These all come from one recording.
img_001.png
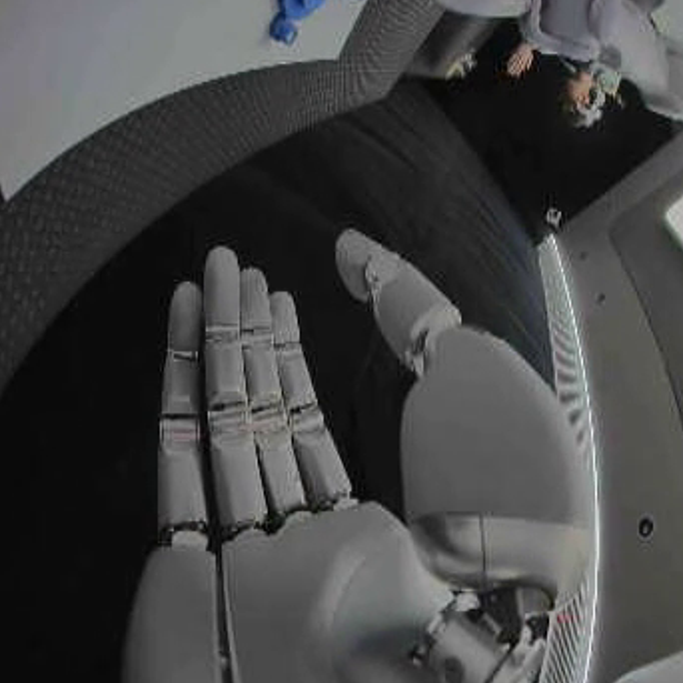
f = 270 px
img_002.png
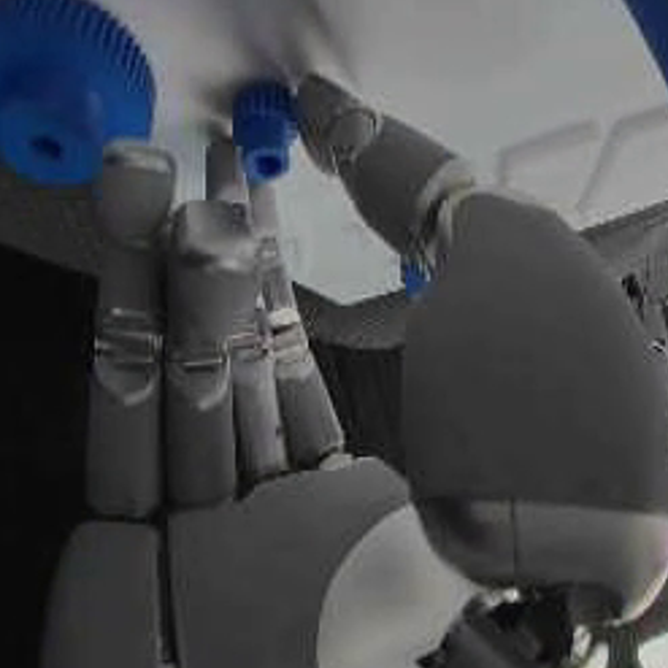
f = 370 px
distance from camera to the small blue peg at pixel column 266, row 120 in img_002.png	0.098 meters
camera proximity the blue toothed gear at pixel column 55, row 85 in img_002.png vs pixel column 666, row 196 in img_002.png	the blue toothed gear at pixel column 55, row 85 in img_002.png
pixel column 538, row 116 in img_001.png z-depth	1.900 meters
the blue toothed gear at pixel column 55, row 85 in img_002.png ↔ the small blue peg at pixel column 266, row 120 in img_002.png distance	0.060 meters
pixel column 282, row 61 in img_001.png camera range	0.226 meters
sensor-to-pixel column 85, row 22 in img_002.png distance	0.062 meters
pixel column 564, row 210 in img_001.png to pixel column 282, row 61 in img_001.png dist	3.323 meters
